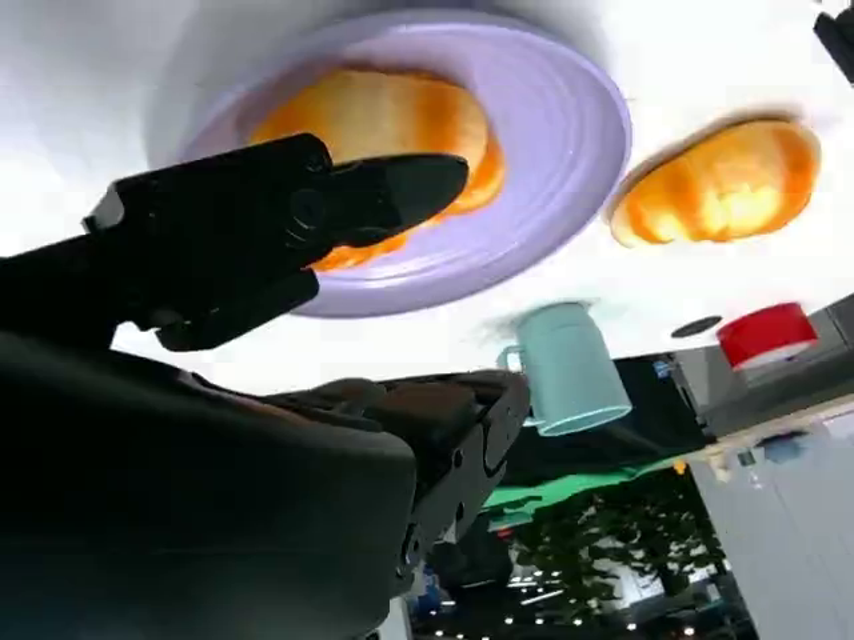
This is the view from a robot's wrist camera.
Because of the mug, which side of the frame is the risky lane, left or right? right
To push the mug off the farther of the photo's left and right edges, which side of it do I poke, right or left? right
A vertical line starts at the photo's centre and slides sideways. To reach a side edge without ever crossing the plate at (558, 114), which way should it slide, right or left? left
